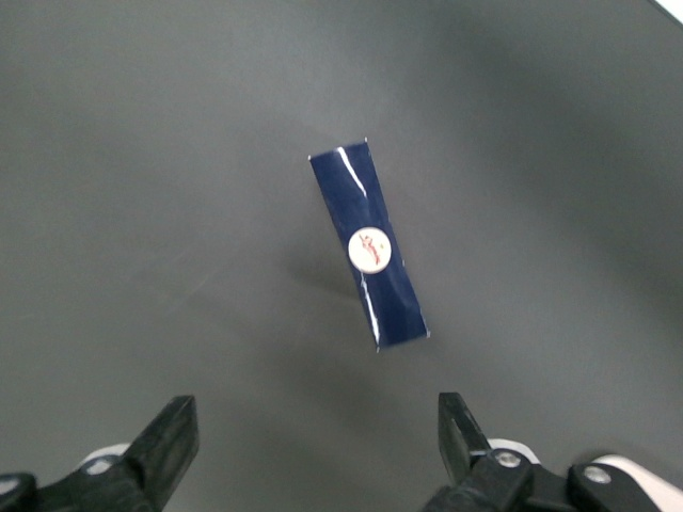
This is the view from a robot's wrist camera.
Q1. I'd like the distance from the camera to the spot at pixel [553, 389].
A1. About 468 millimeters.

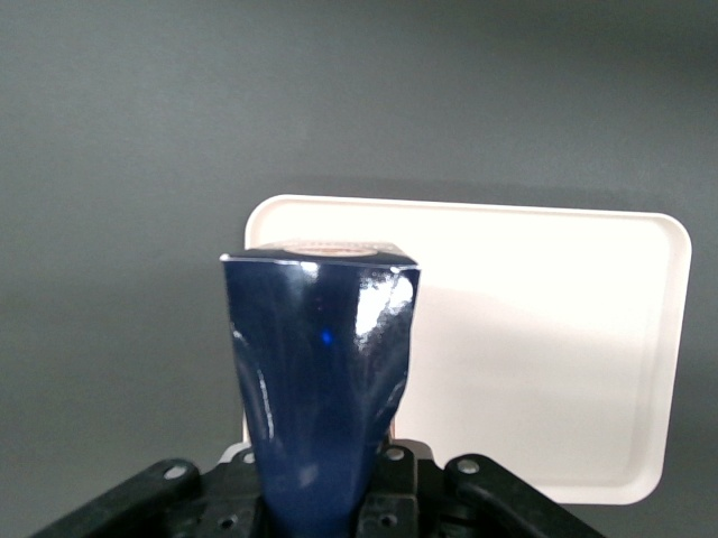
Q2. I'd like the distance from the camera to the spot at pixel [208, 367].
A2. About 348 millimeters.

